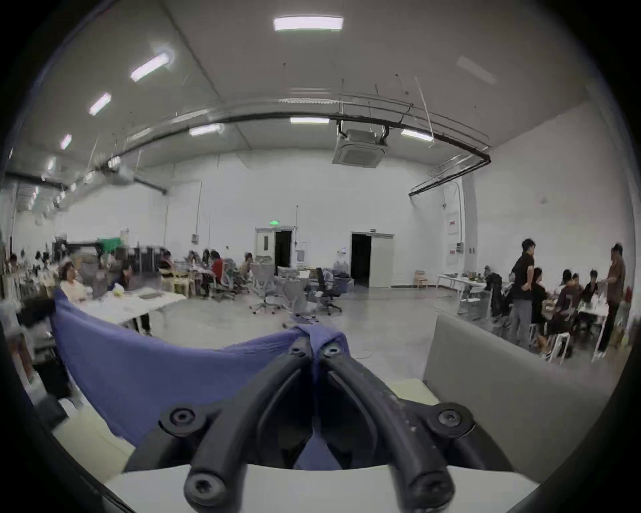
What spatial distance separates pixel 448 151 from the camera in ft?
17.565

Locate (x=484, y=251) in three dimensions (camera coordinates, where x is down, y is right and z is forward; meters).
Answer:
(-0.183, 5.974, 5.213)

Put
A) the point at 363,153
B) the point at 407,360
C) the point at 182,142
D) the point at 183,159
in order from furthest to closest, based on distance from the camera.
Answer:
1. the point at 183,159
2. the point at 182,142
3. the point at 363,153
4. the point at 407,360

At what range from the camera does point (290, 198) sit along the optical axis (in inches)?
264.14

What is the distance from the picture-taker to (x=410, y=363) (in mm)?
1966

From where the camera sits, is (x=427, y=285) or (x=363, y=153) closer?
(x=363, y=153)

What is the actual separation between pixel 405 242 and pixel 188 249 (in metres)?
8.732

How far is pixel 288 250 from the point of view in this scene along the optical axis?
6.807 meters

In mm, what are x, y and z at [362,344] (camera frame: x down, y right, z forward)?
(1302, 618, 2601)

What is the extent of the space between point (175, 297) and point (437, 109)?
6734 millimetres

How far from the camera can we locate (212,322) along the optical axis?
2.967 metres

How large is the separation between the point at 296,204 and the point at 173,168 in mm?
6044

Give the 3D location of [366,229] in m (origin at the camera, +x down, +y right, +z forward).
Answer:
(-1.022, 1.740, 6.979)

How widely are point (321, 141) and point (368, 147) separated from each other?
3801mm

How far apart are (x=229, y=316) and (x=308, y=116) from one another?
13.310ft

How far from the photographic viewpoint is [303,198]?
6749 mm

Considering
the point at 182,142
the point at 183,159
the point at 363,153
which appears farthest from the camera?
the point at 183,159

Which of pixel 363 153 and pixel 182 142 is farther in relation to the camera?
pixel 182 142

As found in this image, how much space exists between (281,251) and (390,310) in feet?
13.953

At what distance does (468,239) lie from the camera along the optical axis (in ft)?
19.356

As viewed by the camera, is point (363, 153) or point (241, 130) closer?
point (363, 153)

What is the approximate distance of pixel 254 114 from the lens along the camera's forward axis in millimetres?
2632

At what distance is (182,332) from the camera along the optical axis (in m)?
2.336
